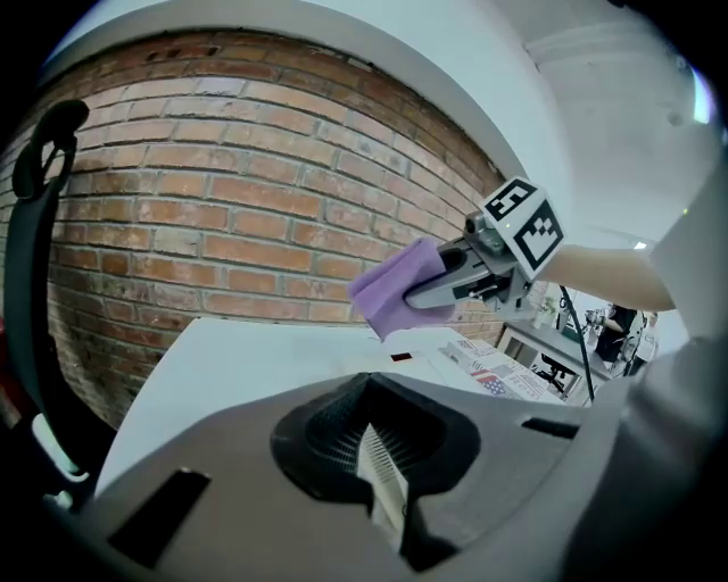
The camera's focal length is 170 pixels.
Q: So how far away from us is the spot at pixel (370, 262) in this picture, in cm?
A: Somewhere near 43.5 centimetres.
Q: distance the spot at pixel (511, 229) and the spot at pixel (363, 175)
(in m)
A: It's about 0.348 metres.
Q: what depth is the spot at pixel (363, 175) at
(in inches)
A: Looks like 14.1 inches.
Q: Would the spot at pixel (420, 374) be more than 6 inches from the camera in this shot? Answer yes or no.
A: yes
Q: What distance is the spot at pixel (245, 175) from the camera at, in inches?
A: That's 10.2 inches.
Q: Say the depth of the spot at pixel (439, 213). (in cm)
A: Looks like 48.3 centimetres.
